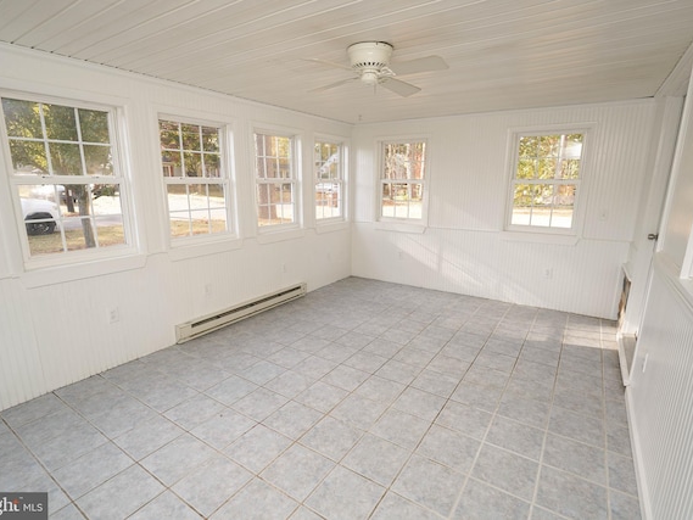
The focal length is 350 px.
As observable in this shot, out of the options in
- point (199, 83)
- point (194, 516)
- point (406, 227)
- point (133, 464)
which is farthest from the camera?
point (406, 227)

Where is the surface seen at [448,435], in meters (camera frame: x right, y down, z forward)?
(0.67, 1.14, 2.28)

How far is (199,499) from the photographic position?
183 cm

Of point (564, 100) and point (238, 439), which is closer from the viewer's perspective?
point (238, 439)

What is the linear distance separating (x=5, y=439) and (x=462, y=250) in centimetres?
489

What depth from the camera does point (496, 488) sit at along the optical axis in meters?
1.88

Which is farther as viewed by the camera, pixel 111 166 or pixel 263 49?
pixel 111 166

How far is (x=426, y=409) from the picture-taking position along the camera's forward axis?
8.34ft

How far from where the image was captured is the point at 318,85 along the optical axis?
3352mm

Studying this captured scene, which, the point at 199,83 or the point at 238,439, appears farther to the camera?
the point at 199,83

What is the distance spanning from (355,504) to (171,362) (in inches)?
86.3

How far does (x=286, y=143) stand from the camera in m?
4.76

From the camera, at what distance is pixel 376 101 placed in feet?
13.0

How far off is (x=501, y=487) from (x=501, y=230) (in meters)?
3.50

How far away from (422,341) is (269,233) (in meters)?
2.31

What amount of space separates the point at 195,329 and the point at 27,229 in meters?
1.60

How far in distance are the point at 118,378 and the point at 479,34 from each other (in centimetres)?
366

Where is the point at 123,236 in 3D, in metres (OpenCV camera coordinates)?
(-1.99, -0.21, 3.21)

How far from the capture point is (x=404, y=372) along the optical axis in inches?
120

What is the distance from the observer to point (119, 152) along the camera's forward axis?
3.07 meters

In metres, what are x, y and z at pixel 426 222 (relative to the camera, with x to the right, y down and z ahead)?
(1.21, -0.56, 5.28)

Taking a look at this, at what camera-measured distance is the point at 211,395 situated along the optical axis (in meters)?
2.73

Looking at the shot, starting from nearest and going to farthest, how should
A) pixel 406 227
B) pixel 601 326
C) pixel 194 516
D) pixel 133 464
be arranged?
pixel 194 516, pixel 133 464, pixel 601 326, pixel 406 227
